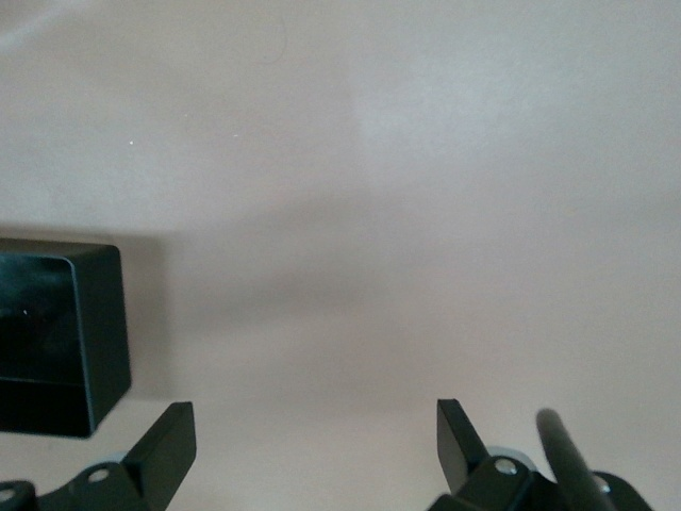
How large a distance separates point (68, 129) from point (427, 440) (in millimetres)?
656

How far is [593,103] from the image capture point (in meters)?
0.47

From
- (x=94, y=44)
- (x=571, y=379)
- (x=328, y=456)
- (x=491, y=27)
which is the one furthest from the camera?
(x=328, y=456)

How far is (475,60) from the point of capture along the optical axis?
1.558ft

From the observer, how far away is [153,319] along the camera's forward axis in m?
0.60

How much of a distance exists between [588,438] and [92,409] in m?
0.67

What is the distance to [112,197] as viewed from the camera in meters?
0.56

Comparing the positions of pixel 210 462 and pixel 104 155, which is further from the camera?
pixel 210 462

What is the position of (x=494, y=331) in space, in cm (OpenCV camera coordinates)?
(20.3, 10.0, 55.3)

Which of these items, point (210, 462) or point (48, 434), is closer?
point (48, 434)

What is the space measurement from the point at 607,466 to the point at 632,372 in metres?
0.15

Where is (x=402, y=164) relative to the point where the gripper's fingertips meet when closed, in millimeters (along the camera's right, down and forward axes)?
(85, -175, 347)

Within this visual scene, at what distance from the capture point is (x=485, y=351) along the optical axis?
56.0 centimetres

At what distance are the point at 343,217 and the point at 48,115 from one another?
0.41 metres

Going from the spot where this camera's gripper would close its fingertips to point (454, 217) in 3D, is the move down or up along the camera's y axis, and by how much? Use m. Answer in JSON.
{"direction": "up", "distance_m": 0.110}

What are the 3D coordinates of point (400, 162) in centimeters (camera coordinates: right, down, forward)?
(7.1, -11.7, 51.1)

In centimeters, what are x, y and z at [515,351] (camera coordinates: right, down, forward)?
(23.4, 12.8, 55.6)

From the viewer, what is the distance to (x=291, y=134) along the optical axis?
0.51m

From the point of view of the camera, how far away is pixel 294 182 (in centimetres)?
52.8

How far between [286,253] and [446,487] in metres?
0.42

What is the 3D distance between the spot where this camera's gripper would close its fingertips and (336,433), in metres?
0.49

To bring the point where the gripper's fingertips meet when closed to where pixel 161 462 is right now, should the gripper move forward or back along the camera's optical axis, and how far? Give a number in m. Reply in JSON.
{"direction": "back", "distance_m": 0.042}

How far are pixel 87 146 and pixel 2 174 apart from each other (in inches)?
5.33

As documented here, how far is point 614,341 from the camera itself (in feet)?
1.77

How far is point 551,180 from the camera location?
499 millimetres

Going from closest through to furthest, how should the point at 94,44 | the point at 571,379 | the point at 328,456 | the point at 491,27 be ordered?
1. the point at 491,27
2. the point at 94,44
3. the point at 571,379
4. the point at 328,456

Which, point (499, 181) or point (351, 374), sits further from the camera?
point (351, 374)
